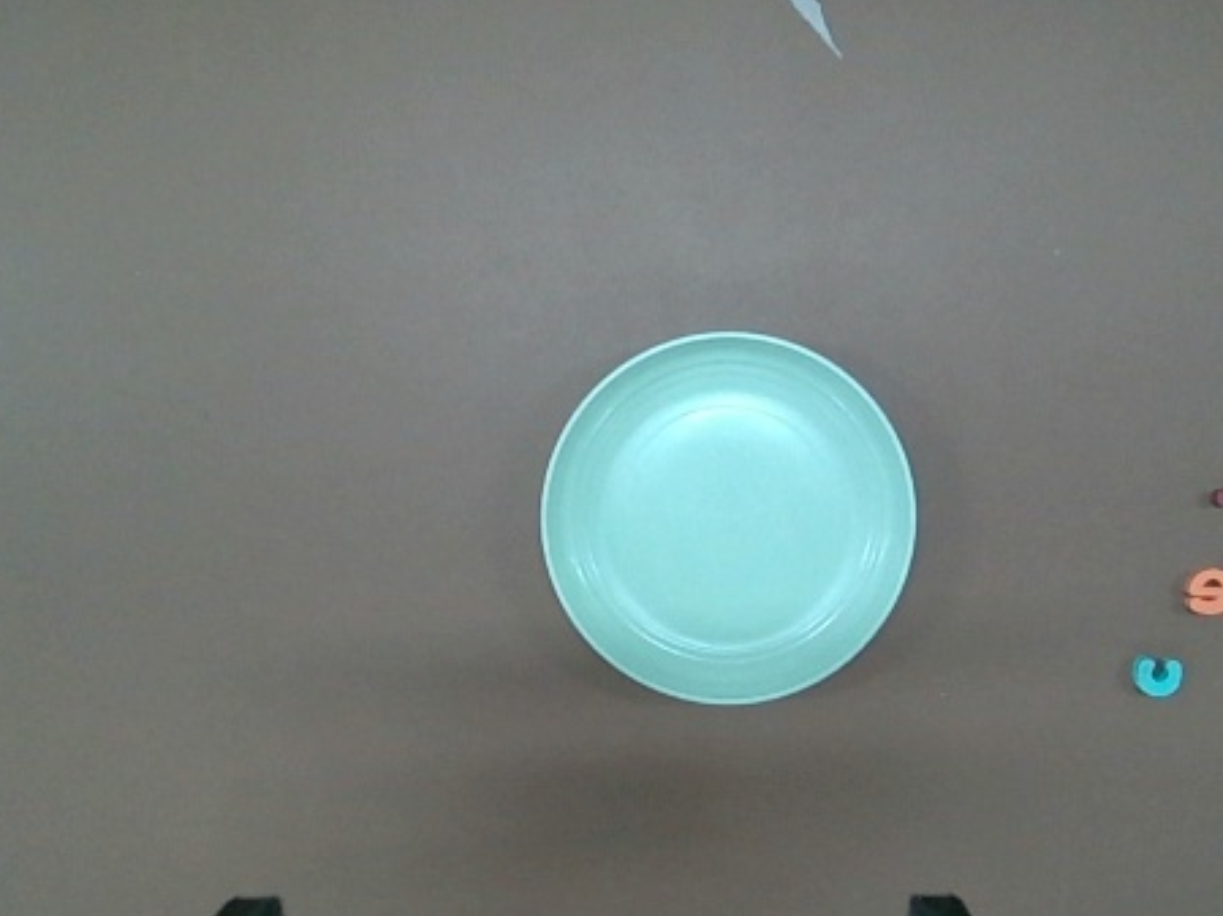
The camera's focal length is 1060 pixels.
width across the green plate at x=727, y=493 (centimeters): 20
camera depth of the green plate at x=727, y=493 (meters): 0.57
